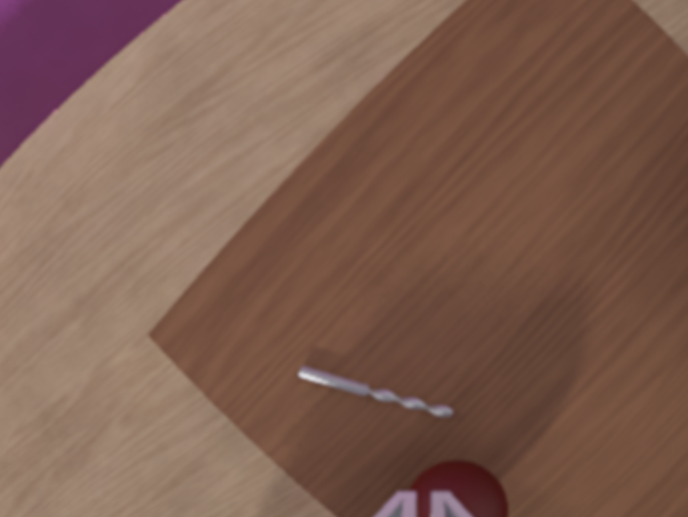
What's the as-the-crow-flies distance from the ball at [467, 490] to the spot at pixel [224, 392], in inches? Number only.
4.5
Is the spot at pixel [320, 112] nearer to the camera than the ball at [467, 490], or the other way round?
ball at [467, 490]
the depth at the spot at pixel [254, 484], in inches? Number only.
10.0
Report the depth value at the spot at pixel [162, 72]. In inches, please. Number only.
9.9
what is distance of the spot at pixel [224, 392] to the camera
In inches, please. Number only.
9.9
